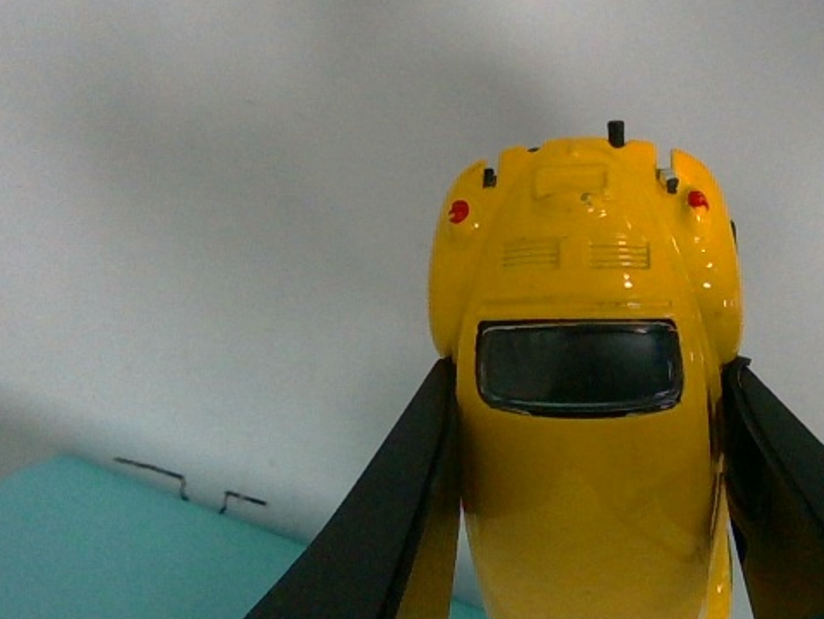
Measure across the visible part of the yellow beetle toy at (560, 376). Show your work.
Real size ≈ 3.3 cm
Endpoints: (457, 376), (719, 376)
Size in pixels = 719 - 457 = 262 px
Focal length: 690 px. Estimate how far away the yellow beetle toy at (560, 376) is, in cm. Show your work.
Depth = focal length · real size / size in pixels = 690 · 3.3 / 262 = 8.7 cm
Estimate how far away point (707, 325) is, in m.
0.088
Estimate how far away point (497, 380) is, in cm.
8.2
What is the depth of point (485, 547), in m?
0.088
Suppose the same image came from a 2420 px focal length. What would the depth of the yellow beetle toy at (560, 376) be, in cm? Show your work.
Depth = focal length · real size / size in pixels = 2420 · 3.3 / 262 = 30.5 cm
